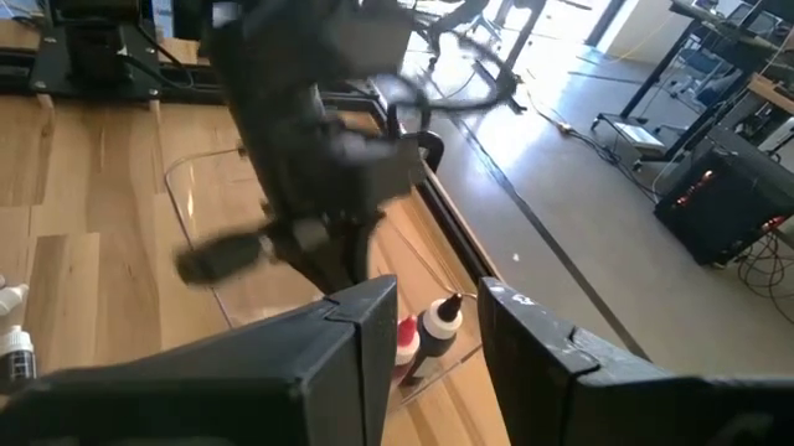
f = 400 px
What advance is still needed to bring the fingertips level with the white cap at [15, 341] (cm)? It's 13.2 centimeters.
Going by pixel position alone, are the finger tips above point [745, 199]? No.
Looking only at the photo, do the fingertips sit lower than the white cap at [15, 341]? No.
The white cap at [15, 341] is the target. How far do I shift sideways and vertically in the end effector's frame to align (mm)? Go 280 millimeters left and 118 millimeters down.
